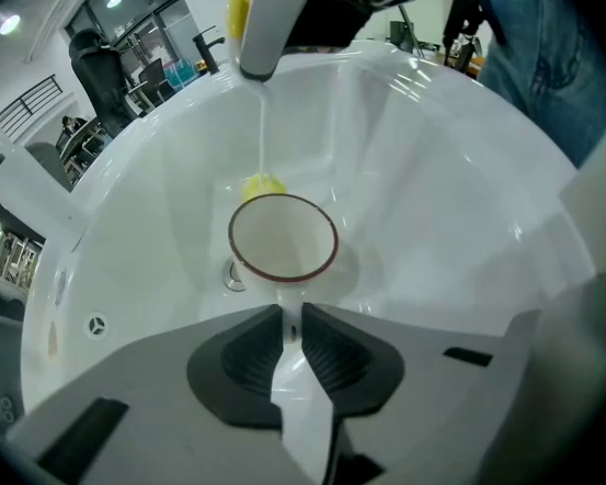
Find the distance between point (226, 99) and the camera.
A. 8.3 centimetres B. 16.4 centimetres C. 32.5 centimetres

B

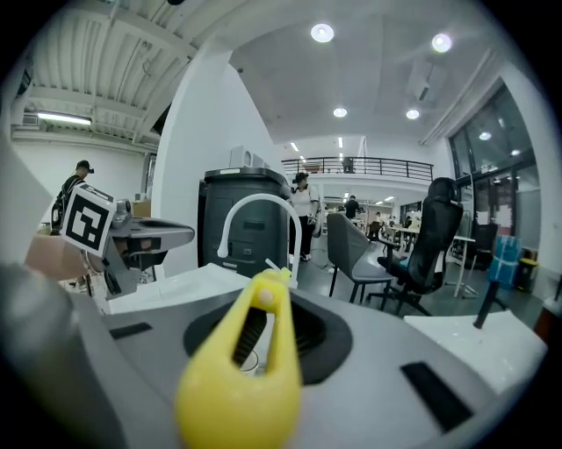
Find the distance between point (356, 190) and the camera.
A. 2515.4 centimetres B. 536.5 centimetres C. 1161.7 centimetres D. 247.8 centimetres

B

